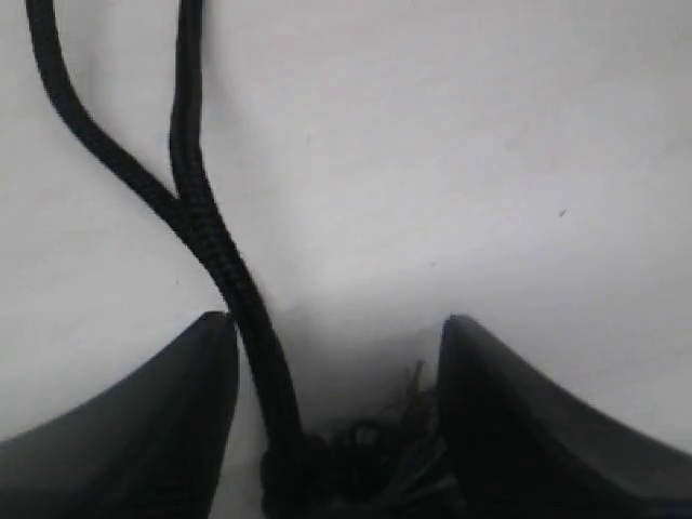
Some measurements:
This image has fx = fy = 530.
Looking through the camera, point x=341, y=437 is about 5.6 in away.
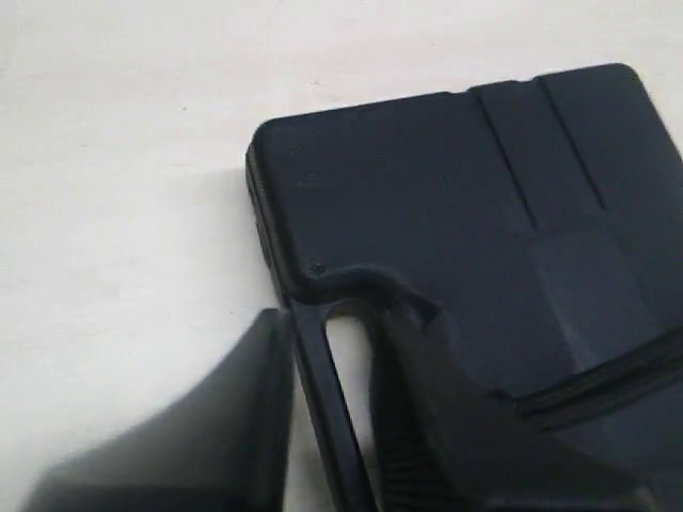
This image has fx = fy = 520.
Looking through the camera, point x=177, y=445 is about 2.5 in away.
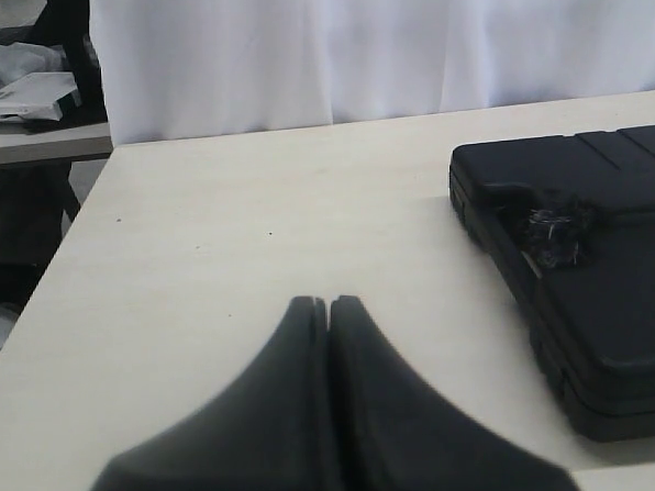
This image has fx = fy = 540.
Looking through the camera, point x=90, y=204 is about 21.8 in away.
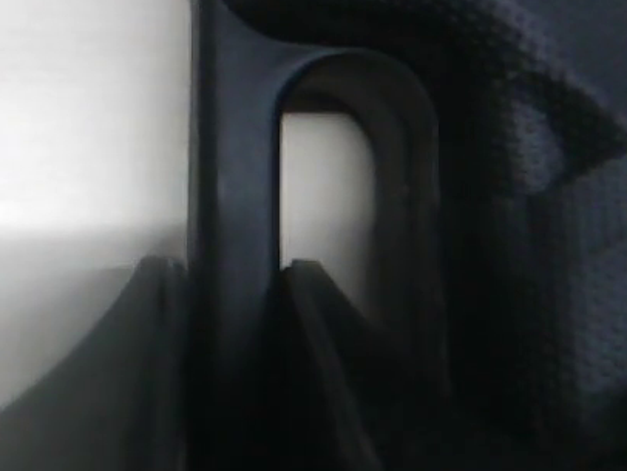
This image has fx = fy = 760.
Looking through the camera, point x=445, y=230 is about 5.1 in away.
